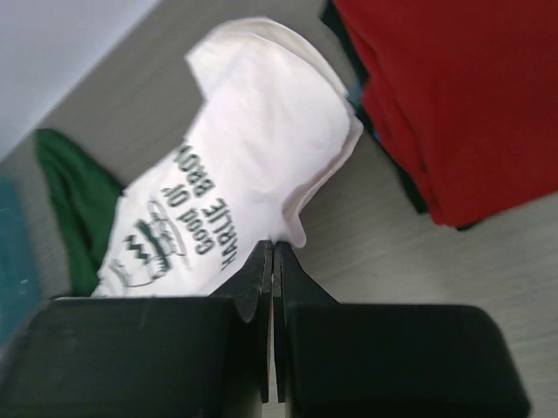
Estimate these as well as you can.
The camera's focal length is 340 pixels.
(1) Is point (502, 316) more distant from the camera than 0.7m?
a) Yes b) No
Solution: b
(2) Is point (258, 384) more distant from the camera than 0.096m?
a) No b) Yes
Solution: a
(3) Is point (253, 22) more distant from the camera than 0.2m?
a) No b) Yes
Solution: b
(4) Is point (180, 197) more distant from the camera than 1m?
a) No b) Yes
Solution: a
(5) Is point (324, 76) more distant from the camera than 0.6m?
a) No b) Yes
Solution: a
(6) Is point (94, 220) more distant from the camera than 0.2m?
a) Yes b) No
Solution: a
